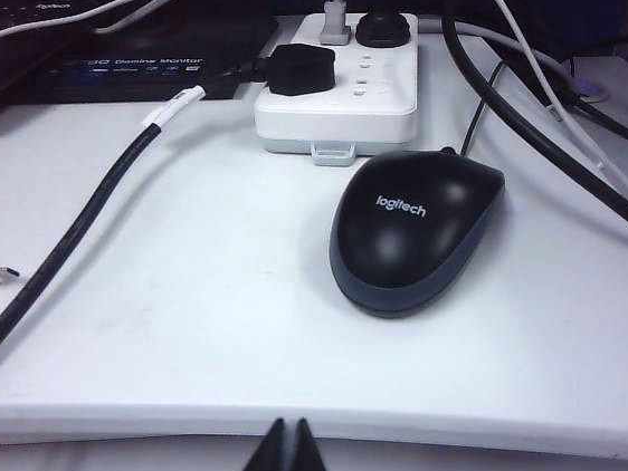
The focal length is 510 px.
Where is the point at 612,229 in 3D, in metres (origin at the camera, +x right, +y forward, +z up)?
(0.141, 0.234, 0.003)

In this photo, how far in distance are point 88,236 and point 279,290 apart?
9.7 cm

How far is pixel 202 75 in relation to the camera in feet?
1.176

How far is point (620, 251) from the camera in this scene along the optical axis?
0.727 feet

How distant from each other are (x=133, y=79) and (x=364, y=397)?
285mm

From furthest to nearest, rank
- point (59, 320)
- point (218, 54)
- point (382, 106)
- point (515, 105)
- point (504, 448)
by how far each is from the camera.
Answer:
1. point (218, 54)
2. point (515, 105)
3. point (382, 106)
4. point (59, 320)
5. point (504, 448)

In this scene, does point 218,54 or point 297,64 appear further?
point 218,54

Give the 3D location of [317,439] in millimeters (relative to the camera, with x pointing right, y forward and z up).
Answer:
(2, 184, -73)

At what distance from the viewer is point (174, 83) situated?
0.352 metres

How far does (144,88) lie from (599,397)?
0.319m

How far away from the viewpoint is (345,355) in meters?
0.182

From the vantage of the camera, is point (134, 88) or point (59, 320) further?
point (134, 88)

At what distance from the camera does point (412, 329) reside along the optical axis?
0.190 meters

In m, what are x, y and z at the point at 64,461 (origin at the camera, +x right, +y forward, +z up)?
(-0.091, 0.192, -0.082)

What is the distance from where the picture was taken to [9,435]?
180 mm

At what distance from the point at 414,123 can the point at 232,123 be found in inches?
4.65

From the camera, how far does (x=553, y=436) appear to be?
0.528 ft

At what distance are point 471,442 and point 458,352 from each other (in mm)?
30

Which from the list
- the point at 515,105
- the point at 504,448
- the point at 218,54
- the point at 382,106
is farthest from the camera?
the point at 218,54

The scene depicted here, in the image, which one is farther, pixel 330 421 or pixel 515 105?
pixel 515 105

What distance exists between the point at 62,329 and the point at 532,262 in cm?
19.1

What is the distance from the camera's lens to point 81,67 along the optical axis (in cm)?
37.0

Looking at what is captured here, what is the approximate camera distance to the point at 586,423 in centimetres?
15.9
